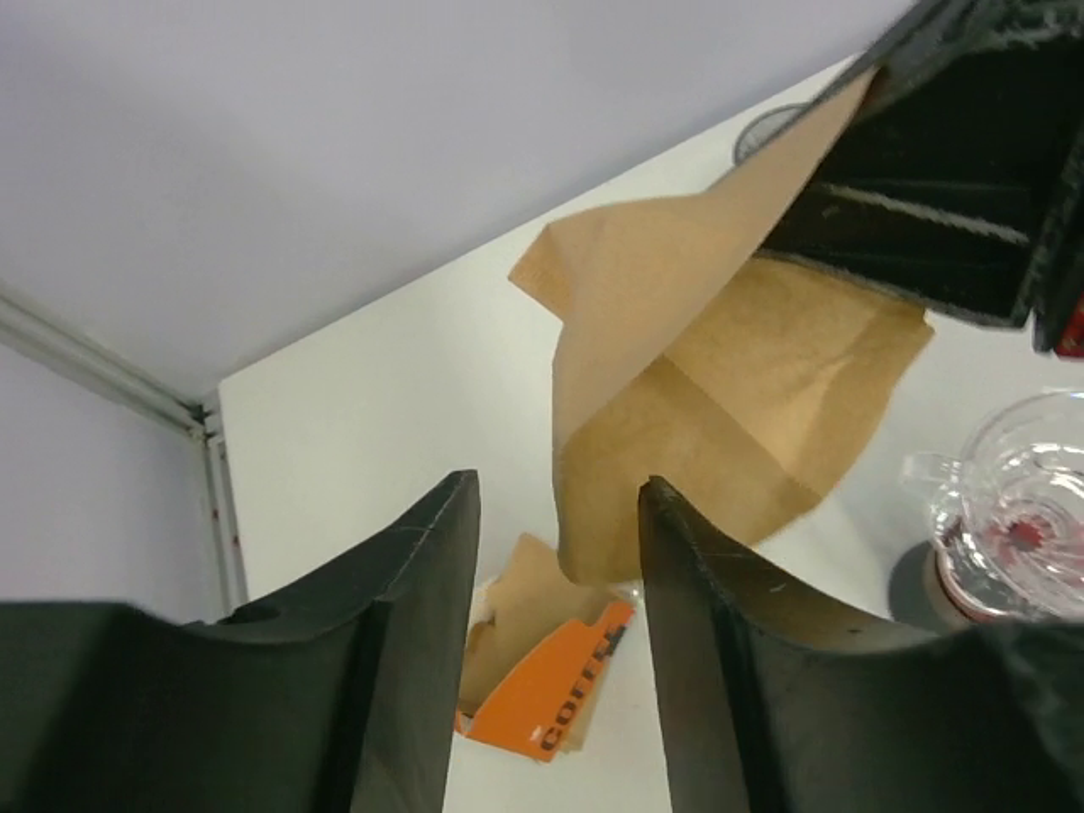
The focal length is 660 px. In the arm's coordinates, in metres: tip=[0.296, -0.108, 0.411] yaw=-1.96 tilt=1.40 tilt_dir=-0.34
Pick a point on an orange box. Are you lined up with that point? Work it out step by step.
Orange box: pixel (529, 693)
Going straight down, the gripper lands at: (702, 693)
Offset right in the image ~ -0.102 m
Offset up in the image ~ -0.008 m
Image right, in the arm's axes = (cos(yaw), sin(yaw)) = (cos(-1.96), sin(-1.96)) = (-0.379, -0.925)
Image up, in the arm's axes = (-sin(yaw), cos(yaw)) = (0.925, -0.379)
Move = offset right * image right + offset up * image up = -0.102 * (-0.379, -0.925) + (-0.008) * (0.925, -0.379) = (0.031, 0.097) m
Goal = tip + move = (0.296, -0.108) + (0.031, 0.097) = (0.327, -0.011) m
Distance to move = sqrt(0.031**2 + 0.097**2) = 0.102 m
Lined up (within 0.02 m)? 0.102 >= 0.02, so no
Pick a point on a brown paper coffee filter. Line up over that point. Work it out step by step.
Brown paper coffee filter: pixel (735, 376)
Going straight down, the gripper lands at: (702, 693)
Offset right in the image ~ 0.043 m
Offset up in the image ~ 0.030 m
Image right, in the arm's axes = (cos(yaw), sin(yaw)) = (cos(-1.96), sin(-1.96)) = (-0.379, -0.925)
Image up, in the arm's axes = (-sin(yaw), cos(yaw)) = (0.925, -0.379)
Move = offset right * image right + offset up * image up = 0.043 * (-0.379, -0.925) + 0.030 * (0.925, -0.379) = (0.011, -0.051) m
Goal = tip + move = (0.296, -0.108) + (0.011, -0.051) = (0.307, -0.159) m
Distance to move = sqrt(0.011**2 + (-0.051)**2) = 0.052 m
Lined up to begin with (within 0.02 m)? 0.052 >= 0.02, so no
